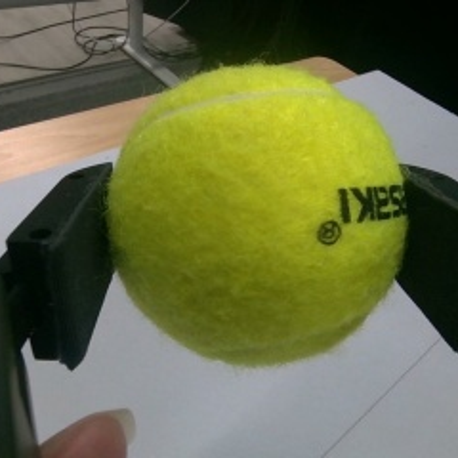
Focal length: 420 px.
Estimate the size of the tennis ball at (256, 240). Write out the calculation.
Real size ≈ 6.7 cm
Edges: (256, 65), (256, 365)
Size in the image = 365 − 65 = 300 px
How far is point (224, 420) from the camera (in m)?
0.232
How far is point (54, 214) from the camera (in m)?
0.084
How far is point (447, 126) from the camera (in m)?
0.527
